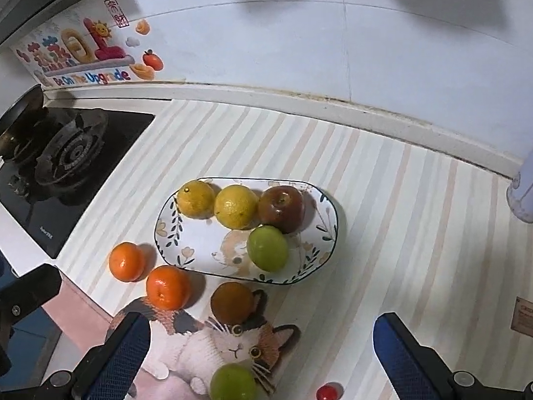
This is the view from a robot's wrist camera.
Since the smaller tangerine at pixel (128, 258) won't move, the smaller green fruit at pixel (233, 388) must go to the left in the image to meet it.
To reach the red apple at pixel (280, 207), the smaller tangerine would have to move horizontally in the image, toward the right.
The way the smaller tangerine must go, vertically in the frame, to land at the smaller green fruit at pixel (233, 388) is down.
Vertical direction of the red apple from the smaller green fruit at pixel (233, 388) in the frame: up
